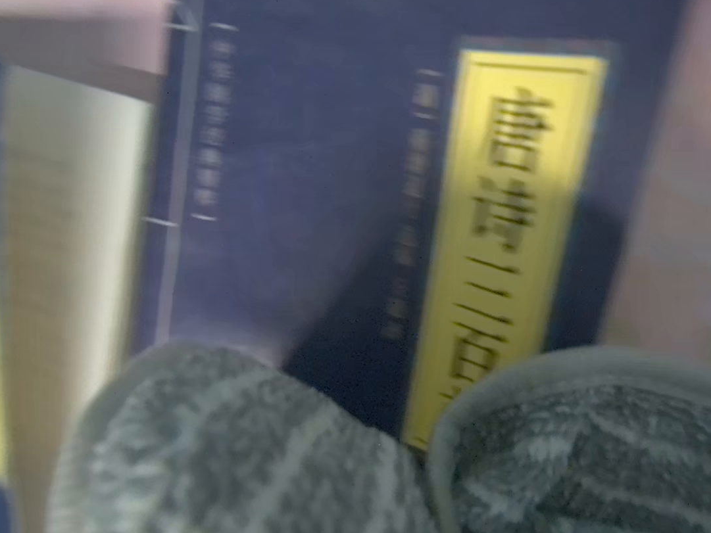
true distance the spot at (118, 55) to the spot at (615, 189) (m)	0.147
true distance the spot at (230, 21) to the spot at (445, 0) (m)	0.061
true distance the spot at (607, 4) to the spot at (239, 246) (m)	0.116
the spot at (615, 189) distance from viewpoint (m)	0.108
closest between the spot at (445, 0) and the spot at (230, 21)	spot at (445, 0)
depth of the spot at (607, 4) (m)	0.106
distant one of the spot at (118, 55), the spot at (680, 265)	spot at (118, 55)
